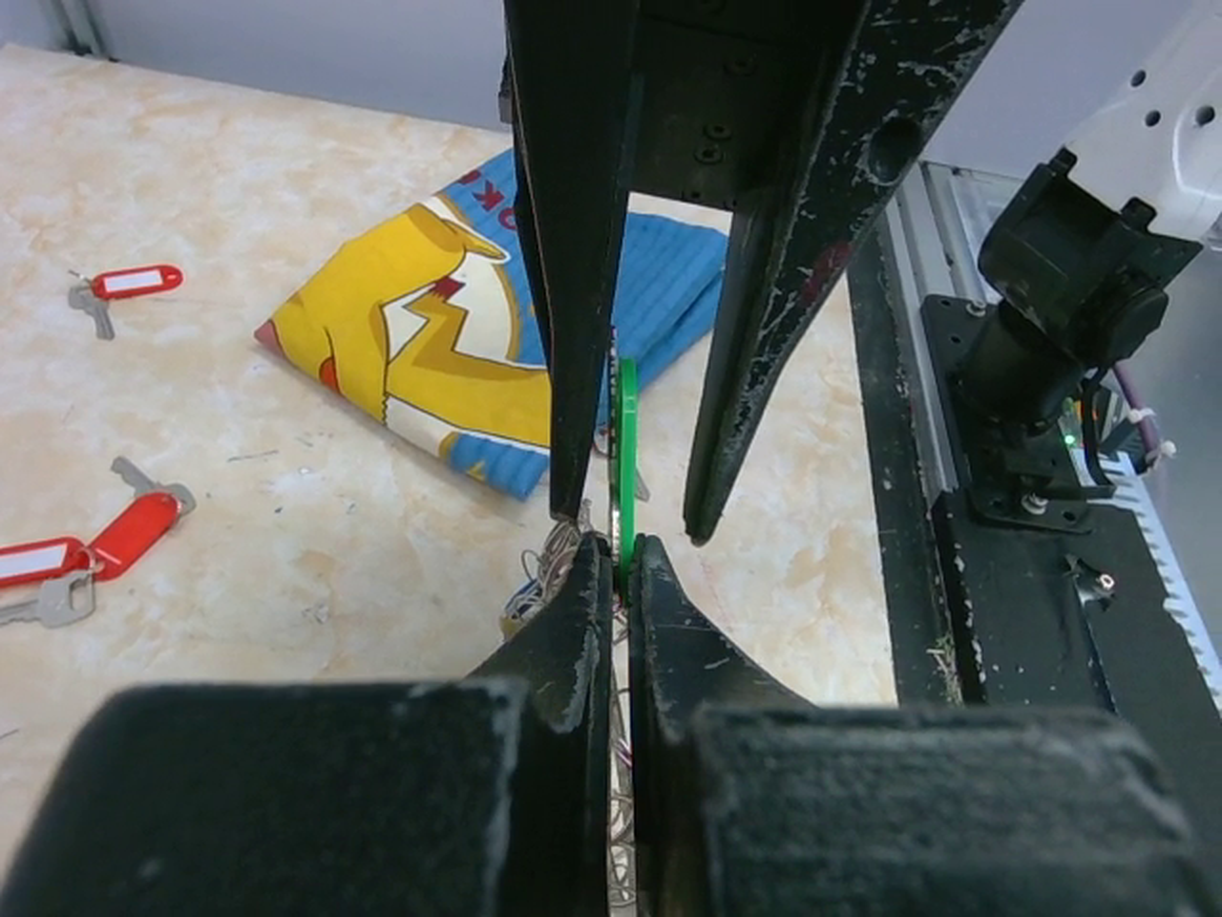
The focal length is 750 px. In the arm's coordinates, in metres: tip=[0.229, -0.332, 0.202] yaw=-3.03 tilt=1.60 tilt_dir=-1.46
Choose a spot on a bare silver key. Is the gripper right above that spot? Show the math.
Bare silver key: at (62, 602)
Spot straight below the gripper: (597, 828)
Error right in the image: about -0.234 m
Error up in the image: about 0.078 m
Image right, in the arm's axes = (cos(yaw), sin(yaw)) = (cos(-3.03), sin(-3.03)) = (-0.994, -0.111)
Image up, in the arm's axes = (-sin(yaw), cos(yaw)) = (0.111, -0.994)
Move = error right * image right + error up * image up = -0.234 * (-0.994, -0.111) + 0.078 * (0.111, -0.994) = (0.241, -0.052) m
Goal = tip + move = (0.229, -0.332) + (0.241, -0.052) = (0.470, -0.384) m
Distance to move = sqrt(0.241^2 + (-0.052)^2) = 0.247 m
Lined up (within 0.02 m)? 0.247 >= 0.02, so no
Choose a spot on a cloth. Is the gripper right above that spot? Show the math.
Cloth: at (413, 323)
Spot straight below the gripper: (597, 828)
Error right in the image: about -0.114 m
Error up in the image: about 0.252 m
Image right, in the arm's axes = (cos(yaw), sin(yaw)) = (cos(-3.03), sin(-3.03)) = (-0.994, -0.111)
Image up, in the arm's axes = (-sin(yaw), cos(yaw)) = (0.111, -0.994)
Move = error right * image right + error up * image up = -0.114 * (-0.994, -0.111) + 0.252 * (0.111, -0.994) = (0.141, -0.238) m
Goal = tip + move = (0.229, -0.332) + (0.141, -0.238) = (0.370, -0.570) m
Distance to move = sqrt(0.141^2 + (-0.238)^2) = 0.277 m
Lined up (within 0.02 m)? 0.277 >= 0.02, so no
